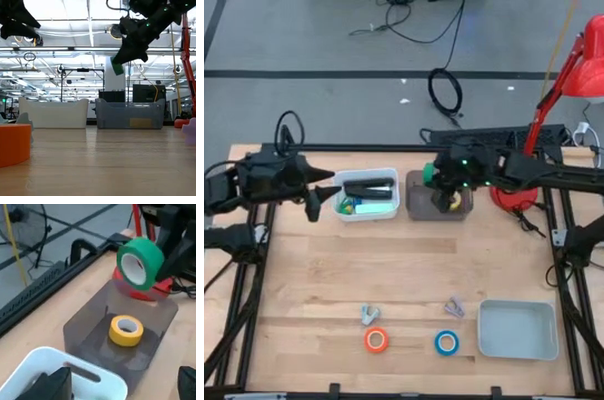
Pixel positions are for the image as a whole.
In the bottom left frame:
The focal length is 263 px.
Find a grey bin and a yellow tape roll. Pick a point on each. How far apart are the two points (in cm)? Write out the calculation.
Grey bin: at (90, 327), depth ≈ 49.3 cm
Yellow tape roll: at (126, 330), depth ≈ 49.7 cm
Gap in the image plane ≈ 6.9 cm
Depth gap = 49.7 - 49.3 = 0.4 cm
Straight-line distance = √(gap in the image plane² + depth gap²) = √(6.9² + 0.4²) = 6.9 cm
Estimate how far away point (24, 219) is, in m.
2.114
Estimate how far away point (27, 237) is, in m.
2.210
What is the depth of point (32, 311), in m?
0.519
